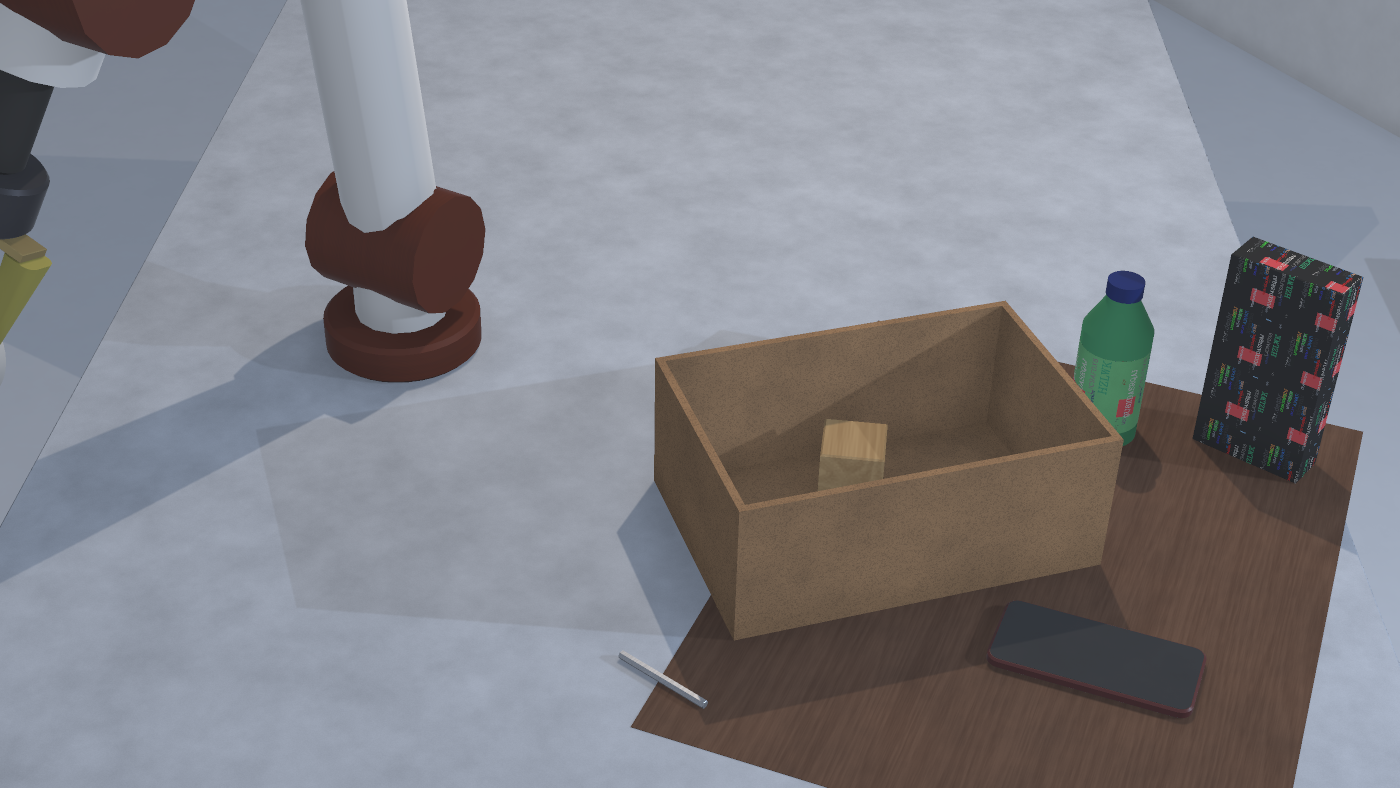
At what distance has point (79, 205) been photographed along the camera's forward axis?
3.751m

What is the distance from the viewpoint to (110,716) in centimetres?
131.4

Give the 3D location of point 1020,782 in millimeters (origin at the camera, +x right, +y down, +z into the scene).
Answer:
(216, 262, 1281)

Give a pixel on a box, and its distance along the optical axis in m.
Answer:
[1275,357], 1.518 m

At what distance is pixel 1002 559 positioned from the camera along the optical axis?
1432 millimetres

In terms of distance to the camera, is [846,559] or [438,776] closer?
[438,776]

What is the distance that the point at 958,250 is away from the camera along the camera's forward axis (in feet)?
6.095

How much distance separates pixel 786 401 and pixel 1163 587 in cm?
32.8

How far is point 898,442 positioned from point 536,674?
40.0cm

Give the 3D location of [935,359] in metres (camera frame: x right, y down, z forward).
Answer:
(0.193, -0.028, 1.559)

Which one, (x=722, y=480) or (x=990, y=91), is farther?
(x=990, y=91)

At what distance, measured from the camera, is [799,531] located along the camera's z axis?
135.0 cm

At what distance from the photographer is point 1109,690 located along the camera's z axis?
1.344 m

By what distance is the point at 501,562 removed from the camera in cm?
145.7

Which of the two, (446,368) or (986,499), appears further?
(446,368)

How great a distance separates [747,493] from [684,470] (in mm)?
99

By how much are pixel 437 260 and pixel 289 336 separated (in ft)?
0.620

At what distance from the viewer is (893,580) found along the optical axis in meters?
1.408
